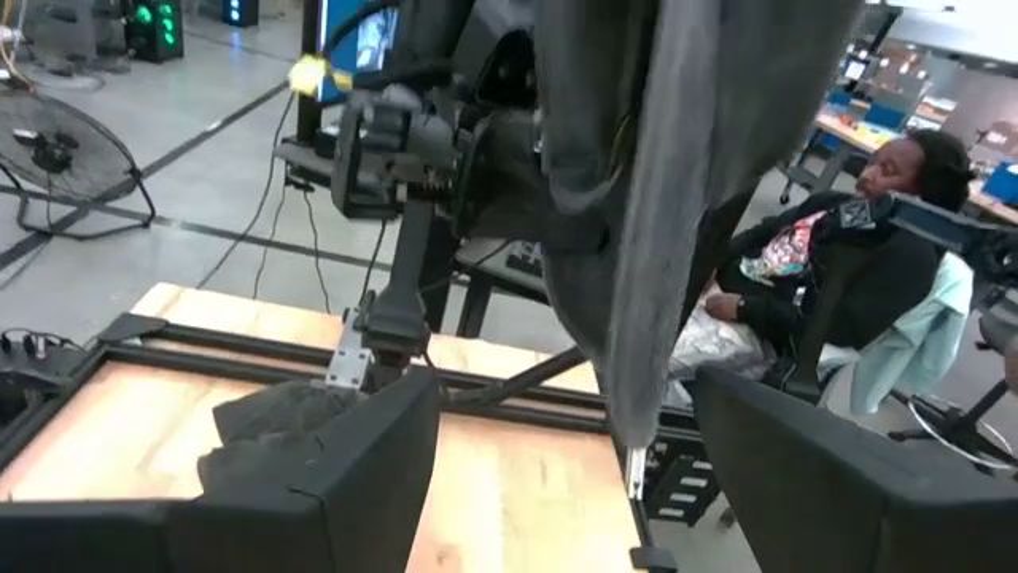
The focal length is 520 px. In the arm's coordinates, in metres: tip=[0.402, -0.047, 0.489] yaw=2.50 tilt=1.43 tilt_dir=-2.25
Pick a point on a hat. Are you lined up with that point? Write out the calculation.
Hat: pixel (668, 209)
Spot straight below the gripper: below the picture
Gap right in the picture ~ 0.017 m
Gap up in the picture ~ 0.026 m
Picture right, in the arm's axes = (cos(yaw), sin(yaw)) = (cos(2.50), sin(2.50)) = (-0.801, 0.598)
Picture up, in the arm's axes = (-sin(yaw), cos(yaw)) = (-0.598, -0.801)
Move = gap right * picture right + gap up * picture up = 0.017 * (-0.801, 0.598) + 0.026 * (-0.598, -0.801) = (-0.029, -0.011) m
New position = tip + move = (0.402, -0.047) + (-0.029, -0.011) = (0.373, -0.058) m
Distance to move = sqrt((-0.029)**2 + (-0.011)**2) = 0.031 m
Lined up (within 0.02 m)? 0.031 >= 0.02, so no
